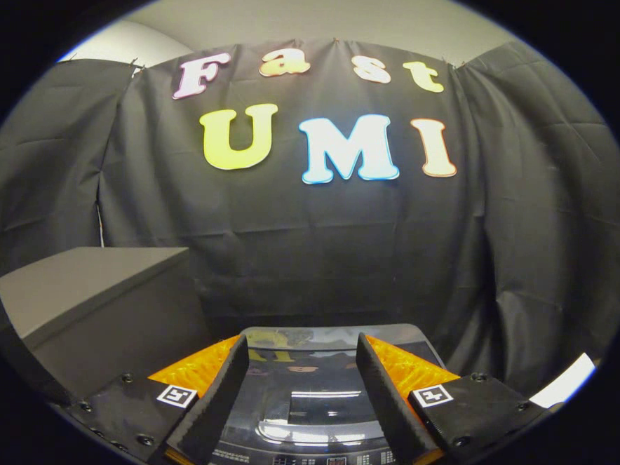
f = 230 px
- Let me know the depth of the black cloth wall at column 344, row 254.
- It's about 83.0 cm away.
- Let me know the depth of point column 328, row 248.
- It's about 83.1 cm away.
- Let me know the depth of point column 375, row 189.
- It's about 79.2 cm away.
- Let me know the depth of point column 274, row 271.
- It's about 85.5 cm away.
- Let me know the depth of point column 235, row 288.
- It's about 86.2 cm away.
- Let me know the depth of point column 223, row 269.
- It's about 85.2 cm away.
